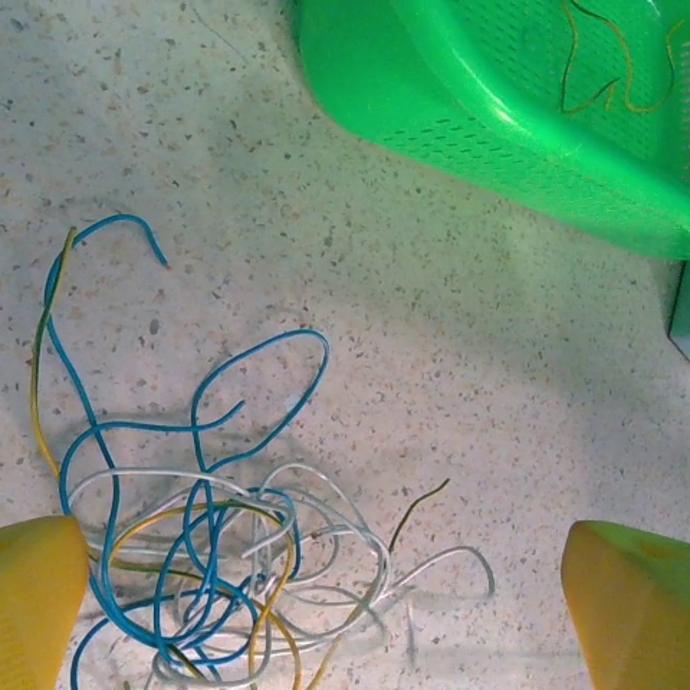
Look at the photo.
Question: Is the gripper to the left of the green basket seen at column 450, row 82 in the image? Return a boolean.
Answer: true

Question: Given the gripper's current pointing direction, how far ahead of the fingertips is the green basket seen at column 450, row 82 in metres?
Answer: about 0.103m

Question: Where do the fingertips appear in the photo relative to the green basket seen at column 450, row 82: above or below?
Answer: below

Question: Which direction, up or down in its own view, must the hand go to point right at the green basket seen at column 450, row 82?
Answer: up

